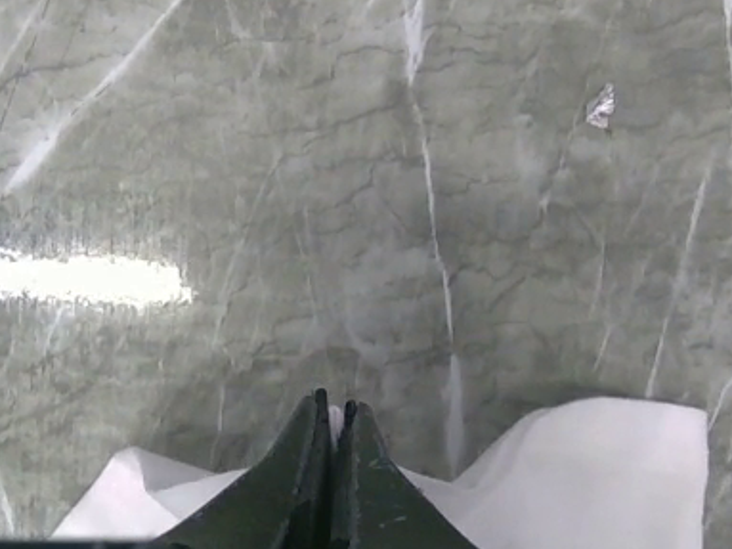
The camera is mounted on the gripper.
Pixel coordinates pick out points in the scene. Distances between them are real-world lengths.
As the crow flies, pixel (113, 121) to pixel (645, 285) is 16.0 centimeters.
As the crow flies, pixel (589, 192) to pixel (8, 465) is 18.1 centimeters.
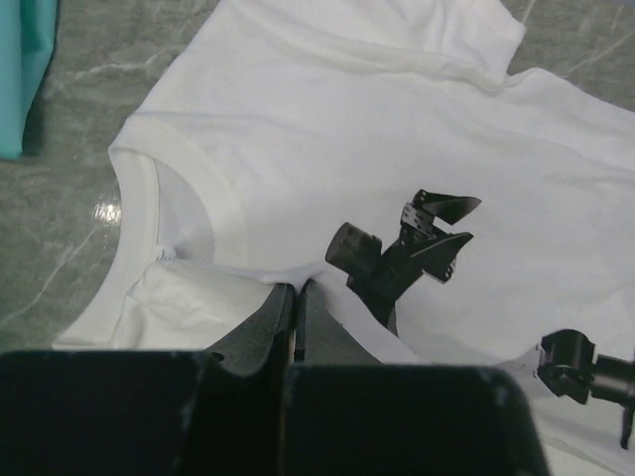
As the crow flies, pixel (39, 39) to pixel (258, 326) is 31.8 centimeters.
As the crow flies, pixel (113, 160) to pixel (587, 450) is 46.3 centimeters.
